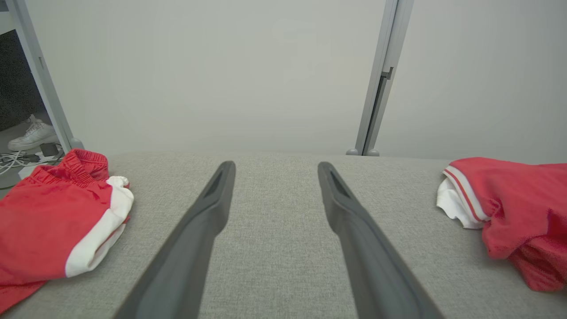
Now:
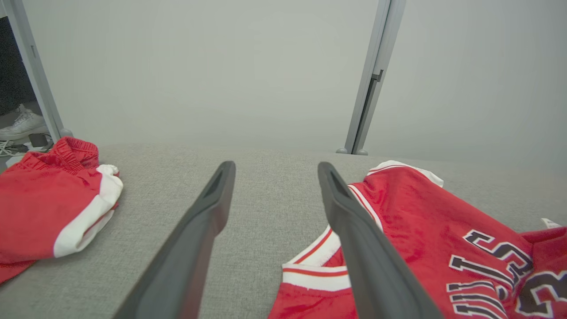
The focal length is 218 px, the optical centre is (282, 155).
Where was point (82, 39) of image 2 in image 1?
[88, 48]
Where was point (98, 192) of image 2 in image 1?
[109, 206]
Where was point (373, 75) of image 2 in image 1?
[382, 73]
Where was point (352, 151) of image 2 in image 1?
[363, 152]
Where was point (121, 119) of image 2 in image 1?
[129, 127]
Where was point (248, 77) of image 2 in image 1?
[255, 80]
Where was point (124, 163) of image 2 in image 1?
[134, 173]
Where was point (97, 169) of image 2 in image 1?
[107, 181]
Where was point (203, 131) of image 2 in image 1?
[211, 136]
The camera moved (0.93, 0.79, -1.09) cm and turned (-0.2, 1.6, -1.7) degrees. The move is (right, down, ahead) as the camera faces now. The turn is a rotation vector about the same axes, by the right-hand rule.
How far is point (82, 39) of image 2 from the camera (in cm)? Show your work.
Same point in image 1: (88, 48)
Lens distortion: too large to triangulate
Depth by eye: about 59.6 cm
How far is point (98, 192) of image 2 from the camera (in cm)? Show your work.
Same point in image 1: (109, 206)
Lens distortion: small
With the camera's turn undone = (109, 206) rotated by (0.2, -1.6, 1.7) degrees = (98, 201)
Disparity in y = 201 - 192 = 9 px, too small to triangulate
Depth by eye: about 24.9 cm
